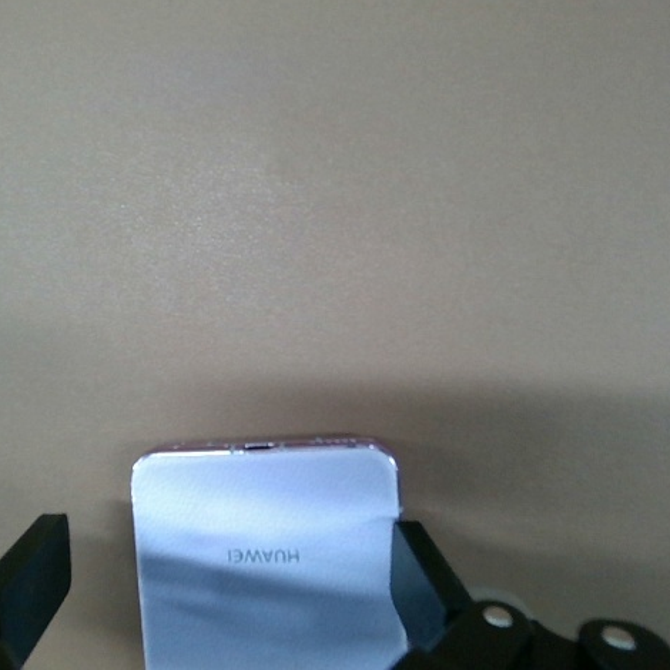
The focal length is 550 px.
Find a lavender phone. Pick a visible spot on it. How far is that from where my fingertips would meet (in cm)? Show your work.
Where the fingertips would meet: at (236, 530), depth: about 16.4 cm
Lavender phone: at (264, 538), depth: about 15.0 cm
Forward = object depth - fingertip depth = 15.0 - 16.4 = -1.4 cm
Right of the fingertips: about 0.8 cm
Down from the fingertips: about -0.3 cm
Total distance = sqrt(forward^2 + right^2 + down^2) = sqrt((-1.4)^2 + 0.8^2 + (-0.3)^2) = 1.6 cm
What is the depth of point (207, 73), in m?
0.17
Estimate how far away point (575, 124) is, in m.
0.15
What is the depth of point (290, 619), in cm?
15.0
